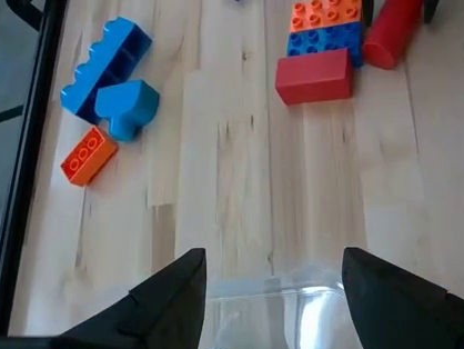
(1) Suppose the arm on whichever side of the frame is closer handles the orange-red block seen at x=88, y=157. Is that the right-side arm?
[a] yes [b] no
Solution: b
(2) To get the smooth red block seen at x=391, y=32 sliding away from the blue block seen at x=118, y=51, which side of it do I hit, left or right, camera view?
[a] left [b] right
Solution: a
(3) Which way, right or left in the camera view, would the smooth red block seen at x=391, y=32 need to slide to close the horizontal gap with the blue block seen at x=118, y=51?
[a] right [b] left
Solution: b
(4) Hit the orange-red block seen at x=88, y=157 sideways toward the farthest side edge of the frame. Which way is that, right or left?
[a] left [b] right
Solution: b
